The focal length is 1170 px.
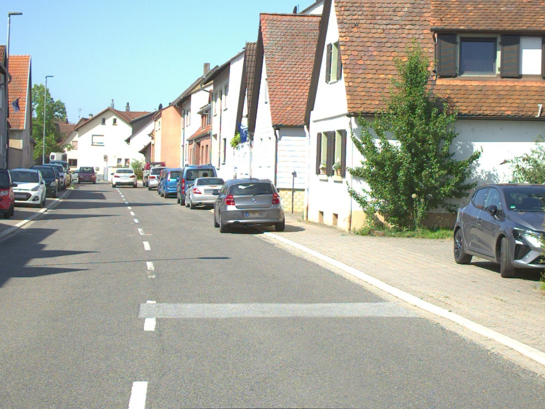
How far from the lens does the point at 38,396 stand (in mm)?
8259

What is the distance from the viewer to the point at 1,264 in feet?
65.8

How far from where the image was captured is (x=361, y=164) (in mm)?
30964

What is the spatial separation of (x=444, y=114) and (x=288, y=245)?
581 cm

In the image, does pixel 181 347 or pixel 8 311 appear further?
pixel 8 311

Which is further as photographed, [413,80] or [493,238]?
[413,80]

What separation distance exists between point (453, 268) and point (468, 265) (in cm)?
76

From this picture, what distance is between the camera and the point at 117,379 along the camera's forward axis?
902 cm

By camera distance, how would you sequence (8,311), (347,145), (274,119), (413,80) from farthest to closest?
(274,119), (347,145), (413,80), (8,311)

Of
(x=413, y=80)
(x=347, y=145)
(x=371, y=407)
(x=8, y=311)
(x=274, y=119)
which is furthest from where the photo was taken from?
(x=274, y=119)

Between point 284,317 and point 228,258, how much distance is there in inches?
338

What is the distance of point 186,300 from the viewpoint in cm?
1488

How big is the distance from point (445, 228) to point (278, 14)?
19650 mm

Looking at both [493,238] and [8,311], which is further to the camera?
[493,238]

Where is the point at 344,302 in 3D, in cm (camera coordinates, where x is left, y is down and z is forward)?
(-93, 125, 1500)

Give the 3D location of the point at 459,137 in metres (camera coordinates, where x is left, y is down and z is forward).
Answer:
(-4.78, -1.70, 29.87)

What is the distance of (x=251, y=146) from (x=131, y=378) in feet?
157

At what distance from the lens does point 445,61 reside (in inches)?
1158

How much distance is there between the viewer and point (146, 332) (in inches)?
468

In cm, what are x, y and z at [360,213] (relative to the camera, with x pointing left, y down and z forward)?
(-233, 24, 3099)

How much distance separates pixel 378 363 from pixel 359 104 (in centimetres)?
2129

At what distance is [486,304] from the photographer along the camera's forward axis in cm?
1441

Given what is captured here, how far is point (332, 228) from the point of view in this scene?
106 feet
